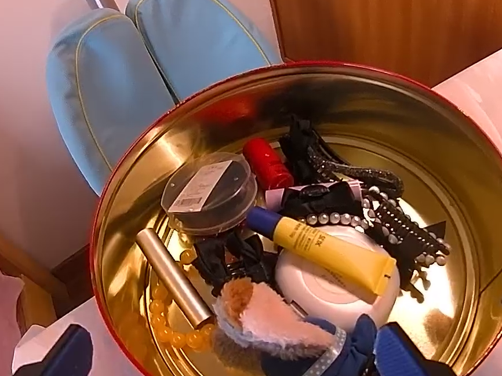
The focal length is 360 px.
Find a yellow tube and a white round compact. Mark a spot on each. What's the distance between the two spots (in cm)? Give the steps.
Yellow tube: at (366, 266), depth ≈ 20.4 cm
White round compact: at (321, 293), depth ≈ 21.1 cm
Difference in the image plane ≈ 3.1 cm
Depth difference = 21.1 − 20.4 = 0.7 cm
Straight-line distance = √(difference in the image plane² + depth difference²) = √(3.1² + 0.7²) = 3.2 cm
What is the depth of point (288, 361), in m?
0.171
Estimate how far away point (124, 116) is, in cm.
56.4
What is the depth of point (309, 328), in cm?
16.1
